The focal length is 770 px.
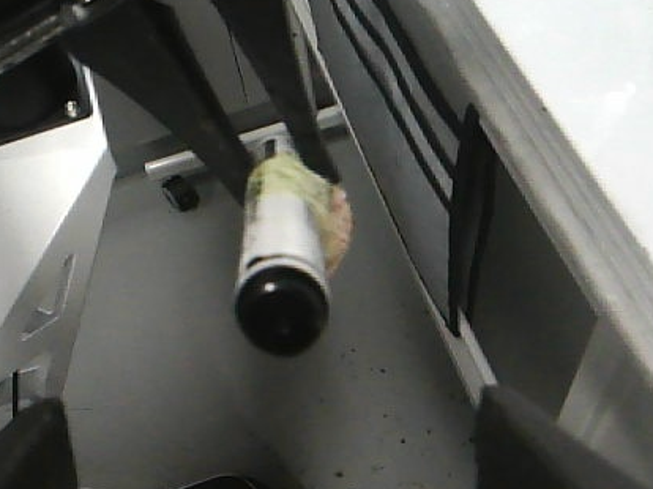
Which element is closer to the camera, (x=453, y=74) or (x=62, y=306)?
(x=453, y=74)

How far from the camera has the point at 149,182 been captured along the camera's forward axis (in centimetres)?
135.5

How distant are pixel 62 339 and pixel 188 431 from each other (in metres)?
0.659

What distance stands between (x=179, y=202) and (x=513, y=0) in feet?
3.460

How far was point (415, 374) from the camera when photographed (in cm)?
111.5

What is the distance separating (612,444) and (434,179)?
8.14 inches

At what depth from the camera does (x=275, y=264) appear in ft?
0.423

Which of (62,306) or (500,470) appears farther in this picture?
(62,306)

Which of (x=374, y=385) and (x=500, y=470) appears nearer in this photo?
(x=500, y=470)

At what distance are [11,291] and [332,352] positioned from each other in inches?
29.79

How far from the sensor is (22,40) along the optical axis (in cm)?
19.8

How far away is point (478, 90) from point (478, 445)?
20.5 cm

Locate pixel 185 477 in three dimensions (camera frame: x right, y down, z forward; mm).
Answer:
(-197, 325, 1073)

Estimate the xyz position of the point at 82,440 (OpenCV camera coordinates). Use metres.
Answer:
(-0.358, 0.289, 1.122)

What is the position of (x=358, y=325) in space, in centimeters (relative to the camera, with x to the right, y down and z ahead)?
(4.8, 12.2, 116.6)

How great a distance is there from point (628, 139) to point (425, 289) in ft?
1.527

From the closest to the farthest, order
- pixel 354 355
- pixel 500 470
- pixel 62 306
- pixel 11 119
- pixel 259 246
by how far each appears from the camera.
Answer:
pixel 500 470
pixel 259 246
pixel 11 119
pixel 62 306
pixel 354 355

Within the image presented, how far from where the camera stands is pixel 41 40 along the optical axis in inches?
7.76

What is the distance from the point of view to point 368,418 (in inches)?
42.82

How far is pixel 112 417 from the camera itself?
1135 mm

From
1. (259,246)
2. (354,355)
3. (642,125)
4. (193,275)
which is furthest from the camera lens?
(193,275)

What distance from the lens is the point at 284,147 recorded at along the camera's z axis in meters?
0.202

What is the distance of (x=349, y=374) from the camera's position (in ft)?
3.694
